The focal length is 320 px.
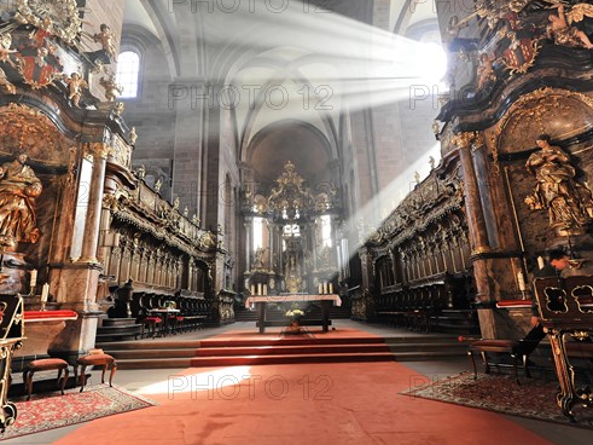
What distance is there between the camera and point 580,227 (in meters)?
5.41

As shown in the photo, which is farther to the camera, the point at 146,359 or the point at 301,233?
the point at 301,233

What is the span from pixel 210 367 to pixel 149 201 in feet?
19.8

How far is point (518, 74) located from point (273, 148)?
73.3ft

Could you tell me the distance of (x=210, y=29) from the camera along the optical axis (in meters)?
16.8

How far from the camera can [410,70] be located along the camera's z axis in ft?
52.4

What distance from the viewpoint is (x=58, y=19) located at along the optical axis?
673cm

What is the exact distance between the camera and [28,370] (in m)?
3.71

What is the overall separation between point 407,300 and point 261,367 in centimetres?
631

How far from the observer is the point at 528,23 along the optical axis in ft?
19.4

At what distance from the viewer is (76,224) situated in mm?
5955

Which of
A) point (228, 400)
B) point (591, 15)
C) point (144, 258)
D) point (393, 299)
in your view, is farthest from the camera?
point (393, 299)

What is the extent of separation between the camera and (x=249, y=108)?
77.6ft

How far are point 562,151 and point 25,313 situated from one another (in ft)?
29.2

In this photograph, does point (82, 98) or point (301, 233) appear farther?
point (301, 233)

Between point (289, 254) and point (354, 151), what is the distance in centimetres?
855

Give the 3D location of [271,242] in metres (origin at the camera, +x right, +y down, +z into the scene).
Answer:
(-1.81, 1.41, 22.23)

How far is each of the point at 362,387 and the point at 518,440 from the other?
1.88 metres

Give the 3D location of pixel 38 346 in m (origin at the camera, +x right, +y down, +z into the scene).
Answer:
(-4.31, 2.06, 5.10)

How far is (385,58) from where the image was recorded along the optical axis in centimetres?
1631

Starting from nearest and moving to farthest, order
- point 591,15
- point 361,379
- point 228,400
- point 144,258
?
point 228,400
point 361,379
point 591,15
point 144,258

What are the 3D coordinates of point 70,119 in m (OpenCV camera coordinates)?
(-4.63, -2.11, 6.36)

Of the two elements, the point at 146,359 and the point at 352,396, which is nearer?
the point at 352,396
